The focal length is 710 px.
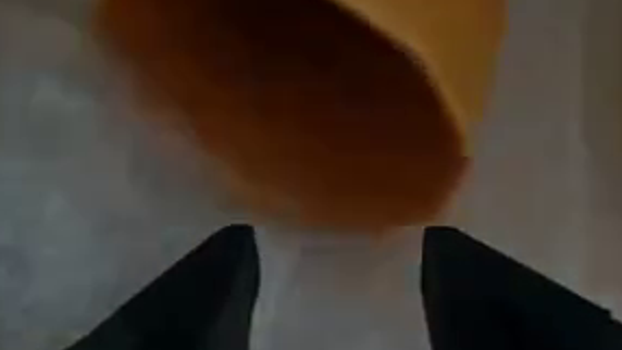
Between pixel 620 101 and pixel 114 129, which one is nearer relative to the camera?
pixel 114 129

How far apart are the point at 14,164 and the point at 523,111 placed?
7.41 inches

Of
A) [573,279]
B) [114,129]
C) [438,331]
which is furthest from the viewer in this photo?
[573,279]

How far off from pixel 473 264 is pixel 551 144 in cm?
20.2

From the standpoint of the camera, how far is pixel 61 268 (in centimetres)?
16.6

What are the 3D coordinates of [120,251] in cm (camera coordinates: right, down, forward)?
(-4.8, 1.9, 17.5)

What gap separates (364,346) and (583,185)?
12.6cm

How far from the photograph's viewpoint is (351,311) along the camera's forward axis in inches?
8.23

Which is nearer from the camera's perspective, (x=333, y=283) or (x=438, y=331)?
(x=438, y=331)

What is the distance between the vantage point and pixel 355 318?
0.687 feet

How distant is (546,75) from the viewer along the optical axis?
0.29 metres

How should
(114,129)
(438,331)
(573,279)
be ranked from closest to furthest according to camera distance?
1. (438,331)
2. (114,129)
3. (573,279)

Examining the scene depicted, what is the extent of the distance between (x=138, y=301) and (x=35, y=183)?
0.339 feet

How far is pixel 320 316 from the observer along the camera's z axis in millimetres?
203

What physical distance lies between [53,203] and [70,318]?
28mm

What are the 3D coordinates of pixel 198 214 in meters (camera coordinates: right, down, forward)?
(-0.030, 0.010, 0.189)

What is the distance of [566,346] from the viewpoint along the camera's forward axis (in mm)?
70

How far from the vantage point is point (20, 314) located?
0.520ft

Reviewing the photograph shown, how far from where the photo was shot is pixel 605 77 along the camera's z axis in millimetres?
307

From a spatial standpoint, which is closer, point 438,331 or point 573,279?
point 438,331

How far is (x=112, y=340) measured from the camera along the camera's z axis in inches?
2.63

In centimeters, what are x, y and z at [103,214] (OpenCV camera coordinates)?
(-5.2, 1.0, 17.5)

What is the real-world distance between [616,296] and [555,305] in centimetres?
21.9
